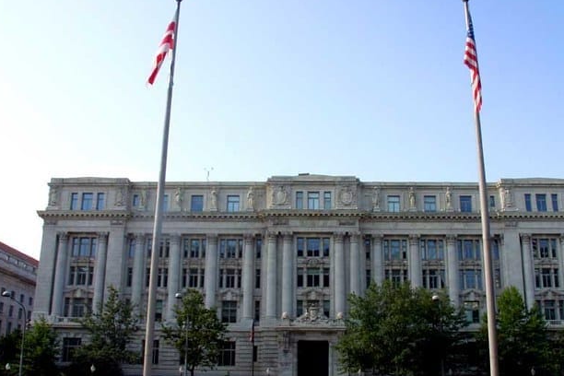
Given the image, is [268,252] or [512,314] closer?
[512,314]

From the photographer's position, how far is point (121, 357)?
2637 inches

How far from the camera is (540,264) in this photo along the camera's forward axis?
249 ft

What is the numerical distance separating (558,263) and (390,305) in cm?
2678

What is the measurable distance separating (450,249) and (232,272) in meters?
26.3

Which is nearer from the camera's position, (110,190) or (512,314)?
(512,314)

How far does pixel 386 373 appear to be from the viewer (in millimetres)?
62282

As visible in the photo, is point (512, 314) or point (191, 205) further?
point (191, 205)

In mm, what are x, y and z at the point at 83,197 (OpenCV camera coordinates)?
(-24332, 1224, 80720)

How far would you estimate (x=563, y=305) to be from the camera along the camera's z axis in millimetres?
74833

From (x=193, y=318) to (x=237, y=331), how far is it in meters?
10.6

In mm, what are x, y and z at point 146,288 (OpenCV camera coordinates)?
(-16052, 12036, 77552)

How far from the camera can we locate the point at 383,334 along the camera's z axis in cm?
5984

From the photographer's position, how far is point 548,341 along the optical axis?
66.7m

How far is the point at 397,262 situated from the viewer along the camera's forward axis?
253ft

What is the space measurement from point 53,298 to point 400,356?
41917 millimetres

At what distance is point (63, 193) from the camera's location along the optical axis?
80797 millimetres

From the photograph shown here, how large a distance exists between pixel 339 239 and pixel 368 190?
766cm

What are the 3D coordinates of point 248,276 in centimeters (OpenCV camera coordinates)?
(-400, 1051, 7715)

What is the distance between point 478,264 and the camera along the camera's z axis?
252ft

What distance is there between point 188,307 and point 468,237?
34.6 meters
